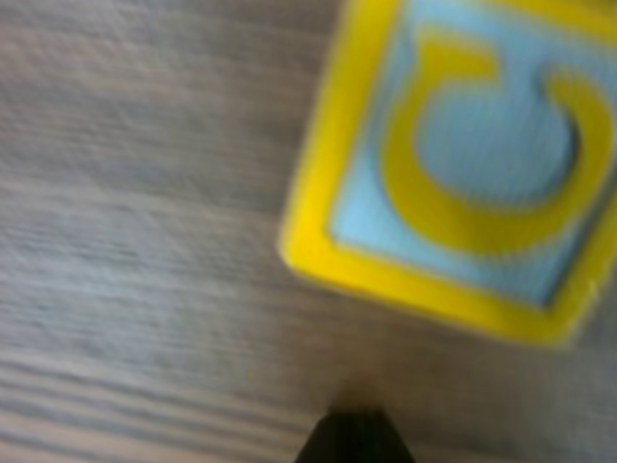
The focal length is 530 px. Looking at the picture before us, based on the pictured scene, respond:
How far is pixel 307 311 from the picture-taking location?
0.087m

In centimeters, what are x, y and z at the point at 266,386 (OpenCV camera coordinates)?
(-0.7, 2.7, 9.4)

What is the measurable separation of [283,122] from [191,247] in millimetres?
25

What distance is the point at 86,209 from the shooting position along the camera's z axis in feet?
0.283

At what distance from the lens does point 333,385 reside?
92 millimetres

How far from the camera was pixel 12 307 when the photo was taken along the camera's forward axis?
0.312ft

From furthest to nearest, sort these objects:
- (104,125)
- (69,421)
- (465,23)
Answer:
(69,421) > (104,125) > (465,23)

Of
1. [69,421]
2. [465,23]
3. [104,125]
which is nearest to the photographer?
[465,23]

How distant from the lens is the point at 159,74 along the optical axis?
0.077 metres

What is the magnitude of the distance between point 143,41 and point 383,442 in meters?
0.066

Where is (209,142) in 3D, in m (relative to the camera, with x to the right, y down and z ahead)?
(-0.014, -0.013, 0.079)

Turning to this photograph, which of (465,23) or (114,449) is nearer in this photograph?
(465,23)

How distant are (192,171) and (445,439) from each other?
6.3 cm

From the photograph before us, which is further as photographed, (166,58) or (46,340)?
(46,340)

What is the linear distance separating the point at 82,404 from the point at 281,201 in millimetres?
56

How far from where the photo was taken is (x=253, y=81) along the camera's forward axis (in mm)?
75

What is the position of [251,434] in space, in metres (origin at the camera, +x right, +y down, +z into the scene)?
(-0.010, 0.038, 0.098)

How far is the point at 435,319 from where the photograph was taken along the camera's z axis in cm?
8.4

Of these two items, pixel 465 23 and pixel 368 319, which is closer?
pixel 465 23

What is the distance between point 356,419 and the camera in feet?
0.300

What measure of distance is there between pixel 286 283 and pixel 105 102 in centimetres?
3.7

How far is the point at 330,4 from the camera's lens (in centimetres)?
7.0
